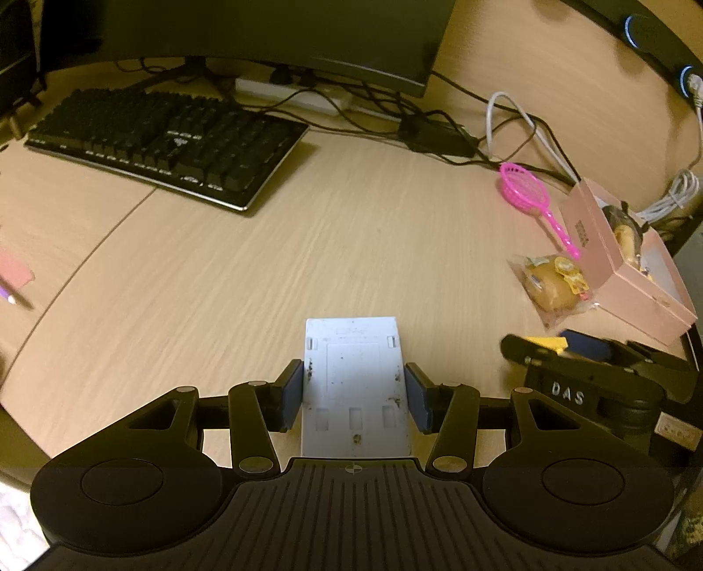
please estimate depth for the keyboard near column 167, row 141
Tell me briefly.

Close to 0.266 m.

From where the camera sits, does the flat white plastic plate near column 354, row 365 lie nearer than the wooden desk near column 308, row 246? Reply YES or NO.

YES

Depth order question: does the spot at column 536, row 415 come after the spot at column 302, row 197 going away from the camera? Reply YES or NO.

NO

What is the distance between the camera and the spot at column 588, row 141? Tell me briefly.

About 0.396 m from the camera.

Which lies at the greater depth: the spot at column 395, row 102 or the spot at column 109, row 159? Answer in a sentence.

The spot at column 395, row 102 is deeper.

